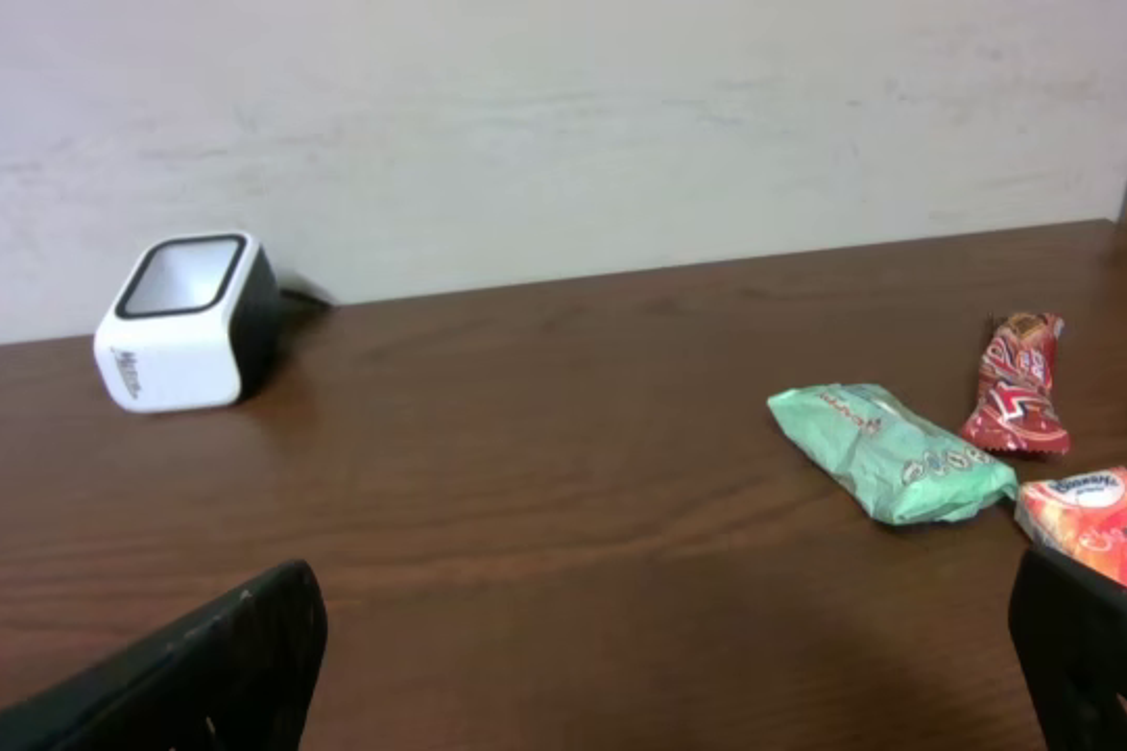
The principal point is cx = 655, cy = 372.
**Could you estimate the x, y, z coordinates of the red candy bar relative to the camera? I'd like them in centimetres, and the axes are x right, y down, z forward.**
(18.7, 2.7, 35.4)

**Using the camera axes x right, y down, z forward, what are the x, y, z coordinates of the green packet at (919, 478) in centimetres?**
(12.2, 4.9, 31.1)

